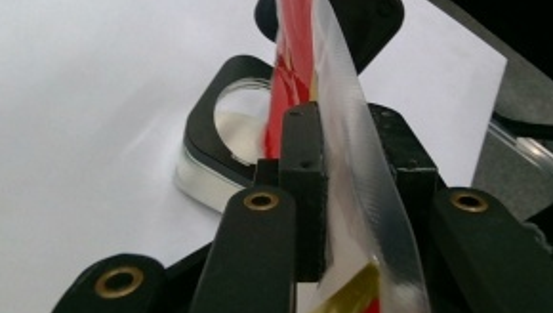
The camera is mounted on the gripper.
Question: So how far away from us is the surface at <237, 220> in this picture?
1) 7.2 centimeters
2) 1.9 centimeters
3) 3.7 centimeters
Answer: 1

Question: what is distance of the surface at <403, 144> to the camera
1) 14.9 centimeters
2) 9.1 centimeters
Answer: 2

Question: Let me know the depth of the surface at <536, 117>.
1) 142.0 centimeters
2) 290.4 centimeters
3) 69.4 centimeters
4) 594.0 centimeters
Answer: 1

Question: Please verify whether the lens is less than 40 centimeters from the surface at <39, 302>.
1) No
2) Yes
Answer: 2

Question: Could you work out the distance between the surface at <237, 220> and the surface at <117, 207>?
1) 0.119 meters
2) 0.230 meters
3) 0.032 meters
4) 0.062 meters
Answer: 2

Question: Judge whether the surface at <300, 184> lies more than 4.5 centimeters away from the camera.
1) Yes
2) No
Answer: 1

